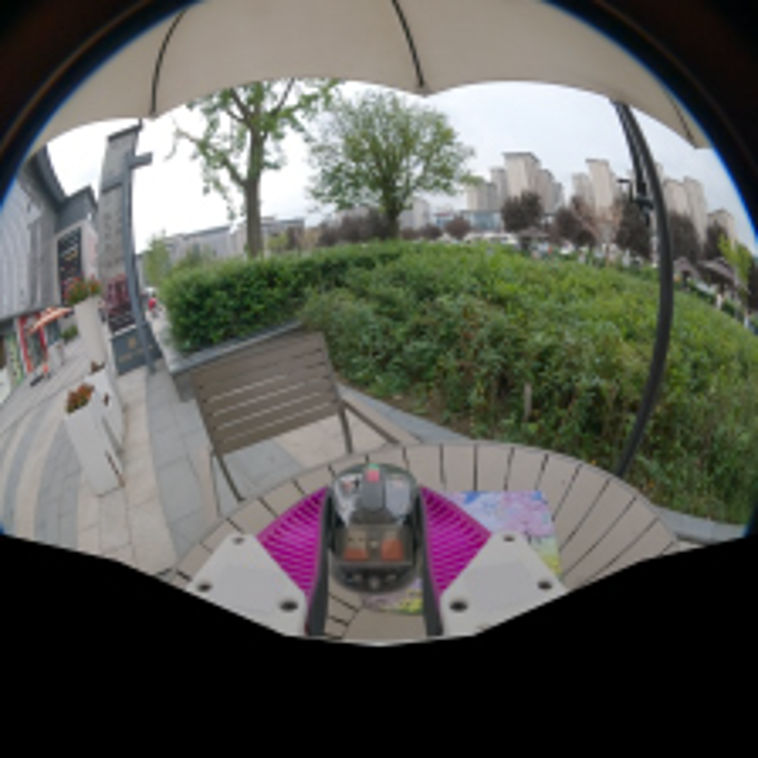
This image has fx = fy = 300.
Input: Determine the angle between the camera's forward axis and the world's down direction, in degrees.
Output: 64°
